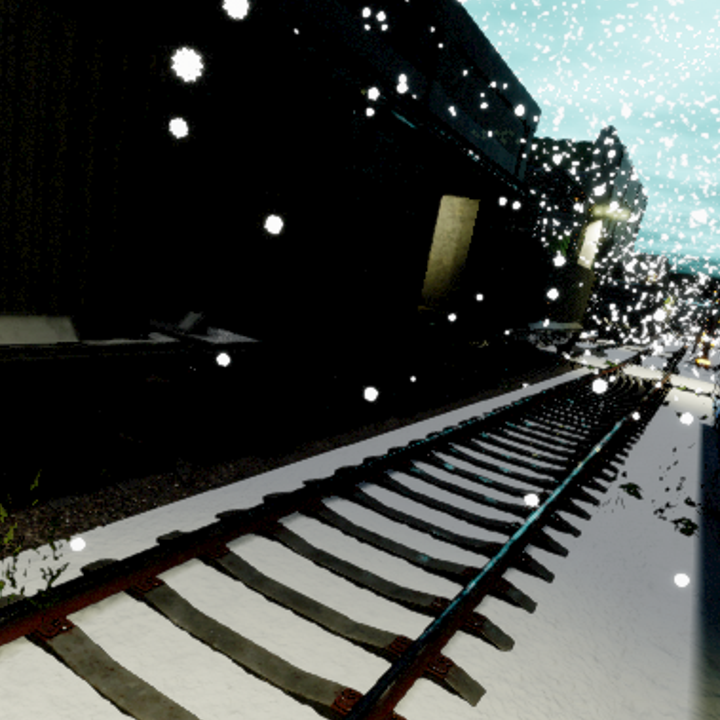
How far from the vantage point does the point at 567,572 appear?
621 cm

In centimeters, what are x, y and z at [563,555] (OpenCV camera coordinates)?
(225, 219, 652)

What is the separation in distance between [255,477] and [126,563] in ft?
10.6

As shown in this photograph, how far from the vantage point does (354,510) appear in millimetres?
6739

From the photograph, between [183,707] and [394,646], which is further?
[394,646]

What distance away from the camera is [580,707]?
4.16 m

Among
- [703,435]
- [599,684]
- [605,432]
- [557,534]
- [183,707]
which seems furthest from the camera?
[703,435]

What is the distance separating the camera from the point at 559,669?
450 centimetres

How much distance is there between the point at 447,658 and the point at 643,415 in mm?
14399

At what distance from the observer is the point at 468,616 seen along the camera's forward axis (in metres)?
4.72

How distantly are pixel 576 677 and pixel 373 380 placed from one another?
10425 millimetres

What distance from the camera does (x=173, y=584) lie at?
4559mm

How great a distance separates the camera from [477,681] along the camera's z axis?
4.10m

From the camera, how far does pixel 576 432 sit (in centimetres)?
1302

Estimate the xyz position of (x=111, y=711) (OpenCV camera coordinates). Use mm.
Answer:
(-1426, 2027, 3250)

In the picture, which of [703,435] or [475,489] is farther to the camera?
[703,435]

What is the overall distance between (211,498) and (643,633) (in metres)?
4.55

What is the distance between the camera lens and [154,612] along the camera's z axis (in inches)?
164

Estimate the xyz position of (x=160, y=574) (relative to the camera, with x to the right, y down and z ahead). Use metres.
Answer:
(-1.59, 1.73, 4.65)

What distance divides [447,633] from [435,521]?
2485mm

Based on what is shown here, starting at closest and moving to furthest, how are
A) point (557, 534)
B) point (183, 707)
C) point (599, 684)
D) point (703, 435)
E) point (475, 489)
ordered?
point (183, 707)
point (599, 684)
point (557, 534)
point (475, 489)
point (703, 435)

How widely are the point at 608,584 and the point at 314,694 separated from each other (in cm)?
400

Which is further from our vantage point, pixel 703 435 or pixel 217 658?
pixel 703 435
